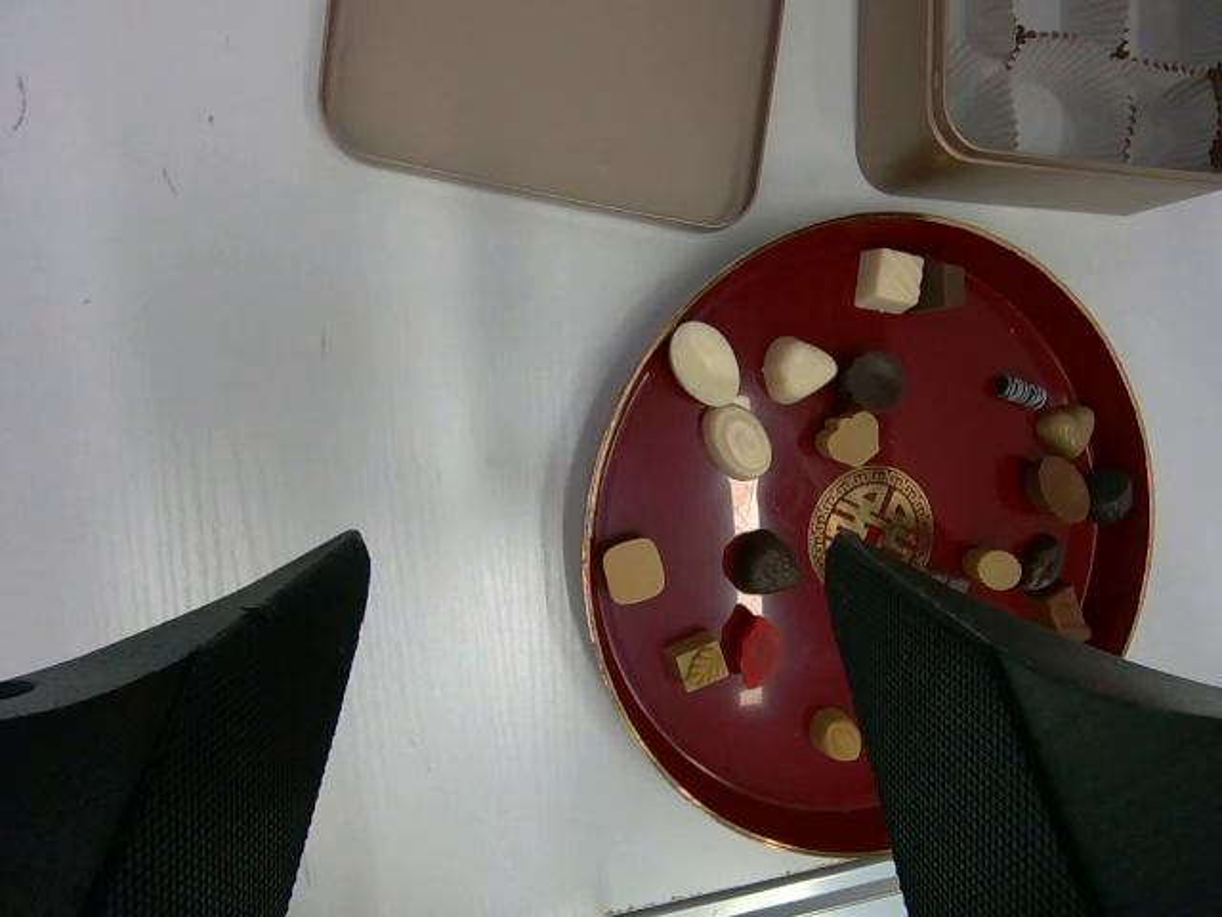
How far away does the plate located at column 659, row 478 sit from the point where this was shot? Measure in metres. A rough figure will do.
0.34 metres.
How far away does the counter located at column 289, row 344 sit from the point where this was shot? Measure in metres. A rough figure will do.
0.30 metres.
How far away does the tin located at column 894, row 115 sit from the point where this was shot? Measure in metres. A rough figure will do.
0.33 metres.
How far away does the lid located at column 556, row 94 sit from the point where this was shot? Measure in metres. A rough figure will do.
0.32 metres.
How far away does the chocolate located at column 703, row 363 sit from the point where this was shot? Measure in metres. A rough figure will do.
0.32 metres.
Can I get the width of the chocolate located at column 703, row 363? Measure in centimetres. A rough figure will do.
3 centimetres.
